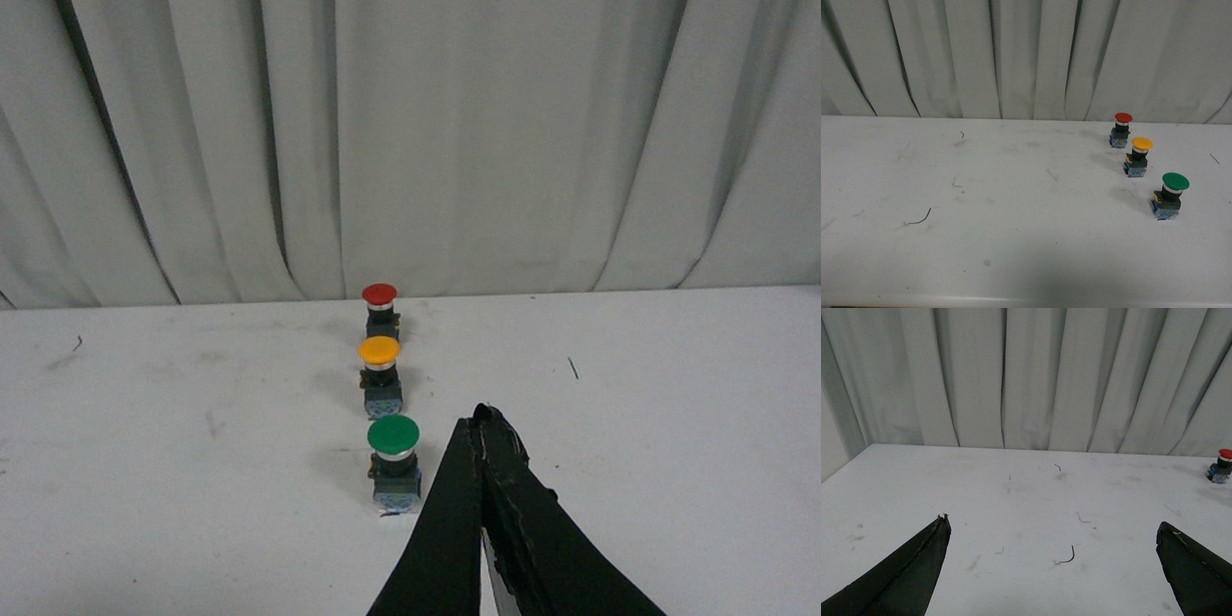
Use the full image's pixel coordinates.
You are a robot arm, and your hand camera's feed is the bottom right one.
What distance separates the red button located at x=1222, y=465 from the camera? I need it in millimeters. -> I'd say 579 mm.
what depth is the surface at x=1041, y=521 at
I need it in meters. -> Looks like 0.467 m.
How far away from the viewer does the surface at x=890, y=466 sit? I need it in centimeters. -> About 60.6 cm from the camera.
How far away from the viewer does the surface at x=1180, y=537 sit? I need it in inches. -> 3.5 in or so.
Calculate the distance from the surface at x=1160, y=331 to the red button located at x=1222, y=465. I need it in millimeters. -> They're about 330 mm apart.
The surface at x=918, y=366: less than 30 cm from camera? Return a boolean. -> False
